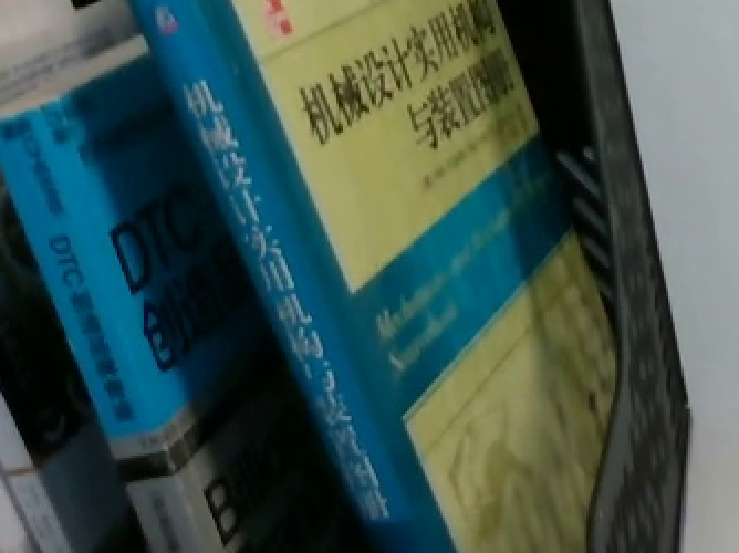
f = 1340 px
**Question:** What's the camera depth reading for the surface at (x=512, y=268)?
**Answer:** About 51.9 cm.

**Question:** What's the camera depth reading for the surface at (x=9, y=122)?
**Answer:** About 41.8 cm.

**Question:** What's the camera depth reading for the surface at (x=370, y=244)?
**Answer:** About 43.2 cm.

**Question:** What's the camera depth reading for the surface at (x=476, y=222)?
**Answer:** About 50.0 cm.

